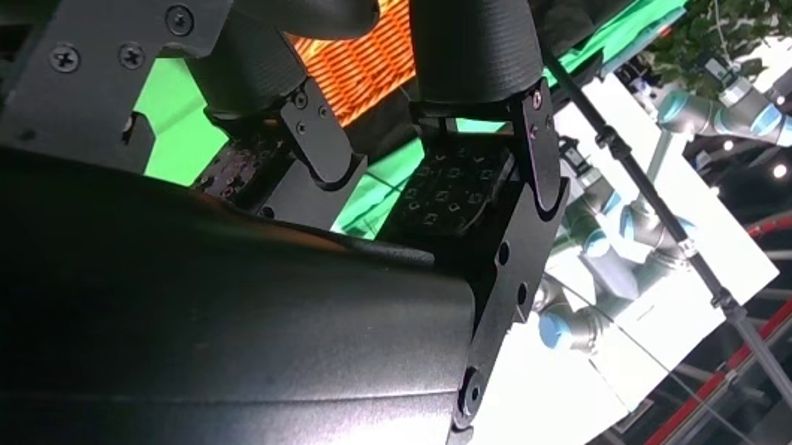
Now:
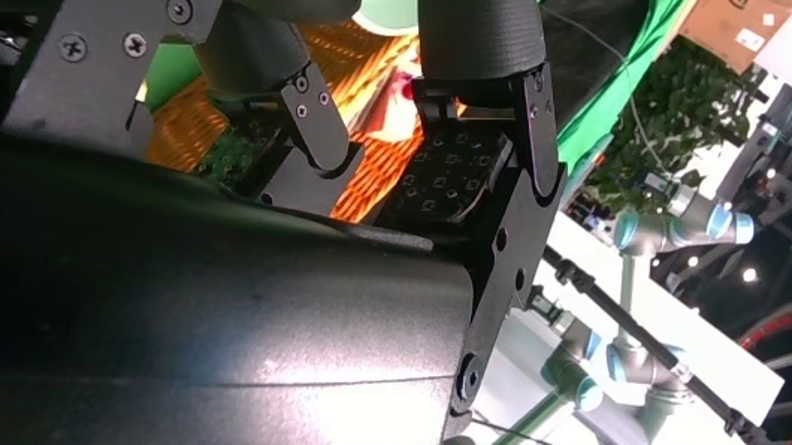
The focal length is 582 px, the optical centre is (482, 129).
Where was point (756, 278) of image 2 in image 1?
[786, 175]
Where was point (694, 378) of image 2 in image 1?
[697, 255]
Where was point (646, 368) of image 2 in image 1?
[655, 233]
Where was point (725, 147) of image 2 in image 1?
out of view
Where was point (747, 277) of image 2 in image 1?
[777, 172]
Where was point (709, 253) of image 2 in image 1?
[746, 142]
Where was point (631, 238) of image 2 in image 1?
[675, 115]
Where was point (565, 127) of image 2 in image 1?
out of view
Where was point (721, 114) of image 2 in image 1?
out of view
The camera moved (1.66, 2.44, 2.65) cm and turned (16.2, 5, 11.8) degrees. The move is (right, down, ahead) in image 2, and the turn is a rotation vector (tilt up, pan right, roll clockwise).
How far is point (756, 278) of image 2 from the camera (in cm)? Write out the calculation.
Match in image 1: (786, 175)
Lens distortion: small
Corrected for the turn = (786, 175) rotated by (-16.2, -5, -11.8) degrees = (757, 282)
Parallax in y = 282 - 278 = 4 px, too small to triangulate
Depth ~ 473.5 cm
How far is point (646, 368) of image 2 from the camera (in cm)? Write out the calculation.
Match in image 1: (655, 233)
Lens distortion: small
Corrected for the turn = (655, 233) rotated by (-16.2, -5, -11.8) degrees = (650, 374)
Parallax in y = 374 - 368 = 6 px, too small to triangulate
Depth ~ 171.9 cm
